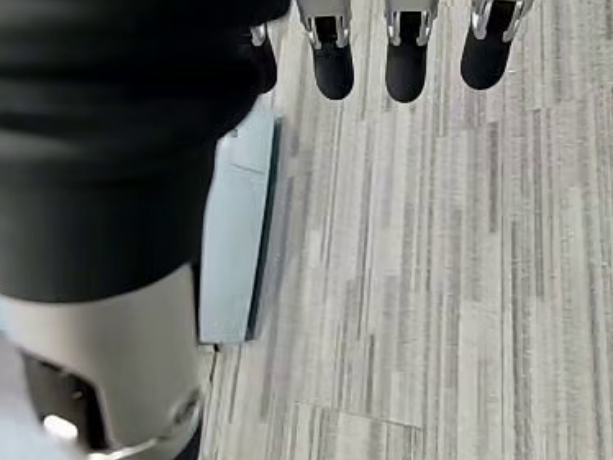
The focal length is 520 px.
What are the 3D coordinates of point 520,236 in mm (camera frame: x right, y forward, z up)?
(315, 737, -9)

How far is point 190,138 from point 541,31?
33.88 inches

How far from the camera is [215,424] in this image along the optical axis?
1250 mm

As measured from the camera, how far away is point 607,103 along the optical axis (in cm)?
67.3

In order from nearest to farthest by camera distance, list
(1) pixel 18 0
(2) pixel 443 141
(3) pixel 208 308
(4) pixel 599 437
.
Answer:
(1) pixel 18 0 < (4) pixel 599 437 < (2) pixel 443 141 < (3) pixel 208 308

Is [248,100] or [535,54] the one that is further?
[535,54]

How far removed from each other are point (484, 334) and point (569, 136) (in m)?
0.315

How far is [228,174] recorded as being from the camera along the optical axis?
113.3 cm

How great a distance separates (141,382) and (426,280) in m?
0.812

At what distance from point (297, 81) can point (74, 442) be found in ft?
4.105

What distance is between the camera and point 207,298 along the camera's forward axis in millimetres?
1096

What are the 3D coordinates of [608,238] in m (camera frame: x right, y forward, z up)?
(0.393, 0.641, -0.011)

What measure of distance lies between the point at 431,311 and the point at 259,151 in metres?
0.567

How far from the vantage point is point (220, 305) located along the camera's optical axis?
1.113 metres

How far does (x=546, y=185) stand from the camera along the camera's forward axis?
0.719 meters

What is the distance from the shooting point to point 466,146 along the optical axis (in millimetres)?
844

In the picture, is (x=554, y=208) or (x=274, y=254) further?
(x=274, y=254)

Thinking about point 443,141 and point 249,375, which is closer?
point 443,141

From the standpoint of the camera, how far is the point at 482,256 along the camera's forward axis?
78.0 centimetres

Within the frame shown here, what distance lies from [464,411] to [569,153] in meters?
0.408

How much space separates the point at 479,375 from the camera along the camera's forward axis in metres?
0.748

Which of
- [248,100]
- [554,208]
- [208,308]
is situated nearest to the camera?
[248,100]

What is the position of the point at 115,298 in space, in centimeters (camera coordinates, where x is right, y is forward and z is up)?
(-2.3, 6.7, -0.8)
